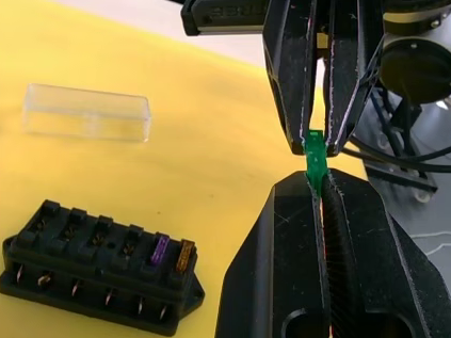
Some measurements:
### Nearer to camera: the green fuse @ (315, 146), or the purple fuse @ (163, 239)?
green fuse

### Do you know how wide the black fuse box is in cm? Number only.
4.8

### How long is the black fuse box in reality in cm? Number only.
11.0

